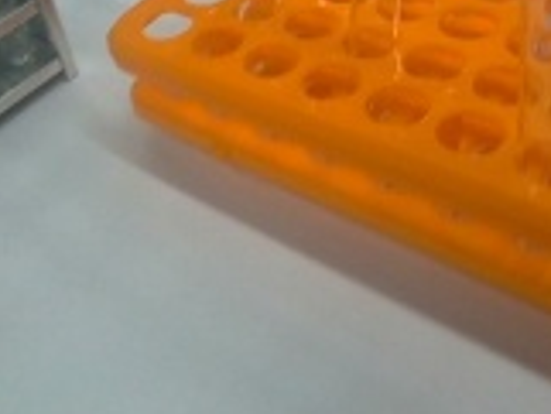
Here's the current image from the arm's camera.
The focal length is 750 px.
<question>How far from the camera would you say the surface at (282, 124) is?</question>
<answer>22.5cm.</answer>
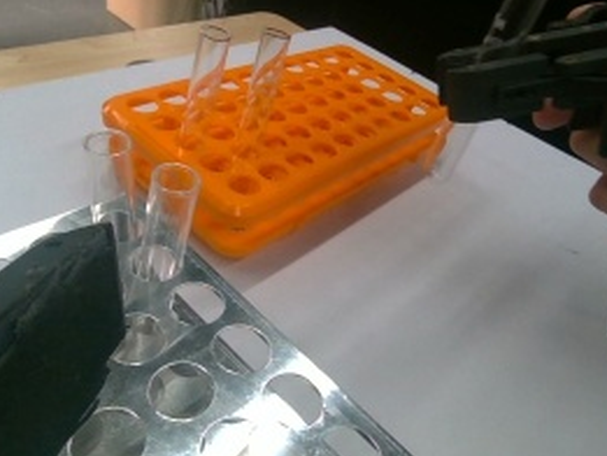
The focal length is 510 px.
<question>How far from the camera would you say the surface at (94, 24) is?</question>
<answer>204.5cm.</answer>
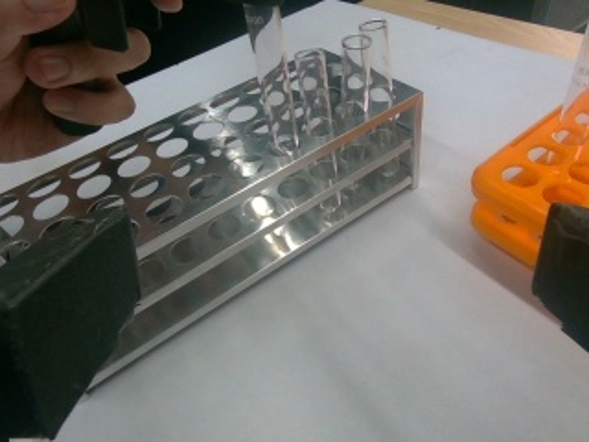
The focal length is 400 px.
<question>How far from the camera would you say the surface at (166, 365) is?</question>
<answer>21.6cm.</answer>
